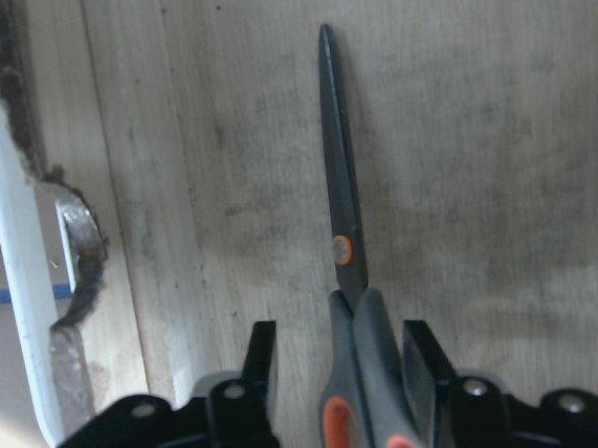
Q1. The surface at <91, 311> from the surface at <332, 276>, distance? Answer in centimeters.
A1. About 8.5 cm.

Q2. How much further from the camera does the surface at <170, 338> appear to be than the surface at <91, 311>? Answer in centimeters.
A2. Estimated 2.9 cm.

Q3. Is the camera closer to the surface at <421, 438> than to the surface at <526, 329>? True or false?
A3. True

Q4. Estimate the true distance between the surface at <170, 338> and the surface at <421, 438>. Answer in centimeters.
A4. 9.0 cm or so.

Q5. For this image, determine the depth of the surface at <97, 110>. Answer in centimeters.
A5. Close to 15.1 cm.

Q6. If I'm looking through this camera, how far away is the surface at <332, 276>? Answer in centimeters.
A6. Around 18.6 cm.

